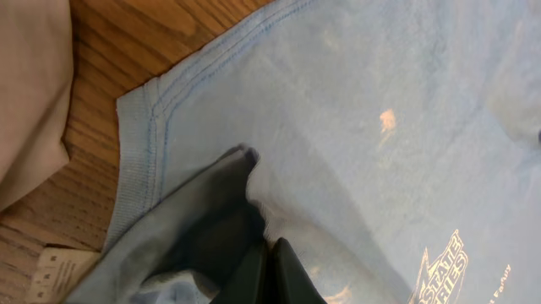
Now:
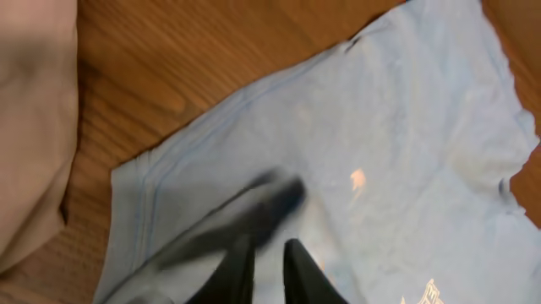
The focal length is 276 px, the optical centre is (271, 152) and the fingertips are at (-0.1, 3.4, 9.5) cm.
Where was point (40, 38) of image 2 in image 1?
out of view
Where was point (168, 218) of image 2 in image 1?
[182, 153]
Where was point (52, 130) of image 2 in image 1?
[42, 45]
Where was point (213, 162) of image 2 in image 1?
[230, 93]
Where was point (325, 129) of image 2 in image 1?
[354, 61]
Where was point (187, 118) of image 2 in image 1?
[199, 42]
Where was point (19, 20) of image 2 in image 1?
out of view
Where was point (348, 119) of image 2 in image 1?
[381, 50]
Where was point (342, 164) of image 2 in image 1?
[372, 102]
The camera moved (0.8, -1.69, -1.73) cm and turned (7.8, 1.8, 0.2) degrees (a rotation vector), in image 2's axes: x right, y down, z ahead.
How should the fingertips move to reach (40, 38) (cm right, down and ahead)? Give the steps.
In image 1: out of view, so can't triangulate
Depth ≈ 11.3 cm
Right of the camera ≈ -9.6 cm
Down from the camera ≈ -4.8 cm
Offset = (right, down, depth) - fingertips = (-9.6, -4.8, 11.3) - (-0.1, 3.4, 9.5) = (-9.5, -8.2, 1.8) cm
Between the fingers? no
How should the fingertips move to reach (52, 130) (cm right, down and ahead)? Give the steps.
In image 1: (42, 45)
Lens distortion: small
Corrected for the turn = (42, 45) rotated by (-7.8, -1.8, -0.2) degrees = (37, 85)
Disparity in y = 85 - 130 = -45 px
Pixels from centre = 85 - 152 = -67 px
Depth = (focal length · move down - pixels from centre · move ahead) / disparity = (276 · (-1.69) - (-67) · (-1.73)) / (-45) = (-466.44 - 115.91) / (-45) = -582.35 / (-45) = 12.9 cm
Right of the camera ≈ -10.4 cm
Down from the camera ≈ -1.1 cm
Offset = (right, down, depth) - fingertips = (-10.4, -1.1, 12.9) - (-0.1, 3.4, 9.5) = (-10.3, -4.5, 3.4) cm
Between the fingers? no
